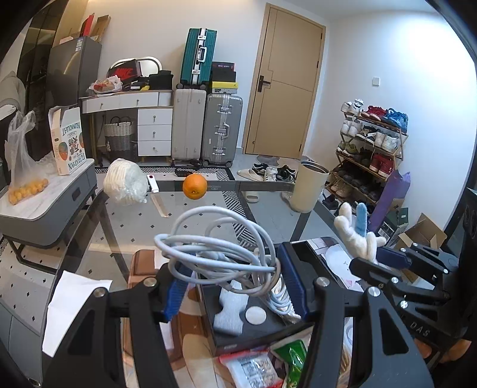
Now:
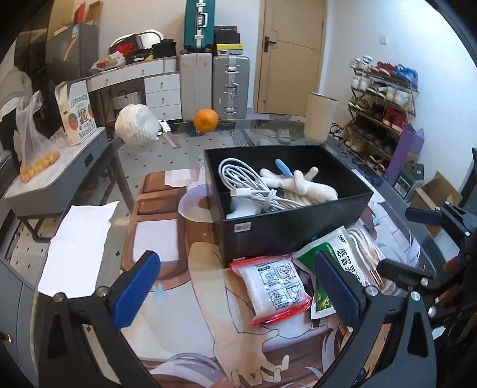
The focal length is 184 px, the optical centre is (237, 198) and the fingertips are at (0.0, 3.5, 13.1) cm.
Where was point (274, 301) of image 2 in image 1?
[253, 386]
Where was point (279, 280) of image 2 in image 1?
[257, 372]
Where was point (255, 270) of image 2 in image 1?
[239, 365]
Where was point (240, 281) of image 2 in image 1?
[227, 370]
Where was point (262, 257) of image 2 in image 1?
[244, 350]
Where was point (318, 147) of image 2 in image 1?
[305, 244]
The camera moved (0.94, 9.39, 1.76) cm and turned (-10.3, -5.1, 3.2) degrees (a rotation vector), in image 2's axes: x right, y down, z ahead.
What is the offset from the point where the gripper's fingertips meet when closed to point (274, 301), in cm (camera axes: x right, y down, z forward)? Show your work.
Match in image 1: (253, 386)
Lens distortion: too large to triangulate
Depth ≈ 13.3 cm
Right of the camera ≈ 3.1 cm
Down from the camera ≈ 8.6 cm
From the fingertips = (right, down, depth) − fingertips = (3.1, 8.6, 13.3) − (0.0, 3.5, 13.1) = (3.1, 5.1, 0.2) cm
If I closed now, would that point be between the fingertips? no
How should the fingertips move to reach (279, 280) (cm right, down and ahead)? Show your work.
Match in image 1: (257, 372)
Lens distortion: too large to triangulate
Depth ≈ 14.8 cm
Right of the camera ≈ 3.7 cm
Down from the camera ≈ 7.3 cm
From the fingertips = (right, down, depth) − fingertips = (3.7, 7.3, 14.8) − (0.0, 3.5, 13.1) = (3.7, 3.8, 1.7) cm
If I closed now, would that point be between the fingertips? no
